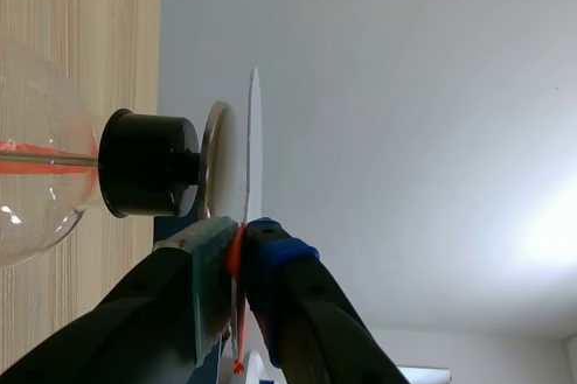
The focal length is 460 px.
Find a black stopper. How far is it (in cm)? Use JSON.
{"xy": [150, 158], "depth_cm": 15.2}
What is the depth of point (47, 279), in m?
0.33
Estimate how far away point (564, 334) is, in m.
2.45
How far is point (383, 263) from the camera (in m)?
1.96
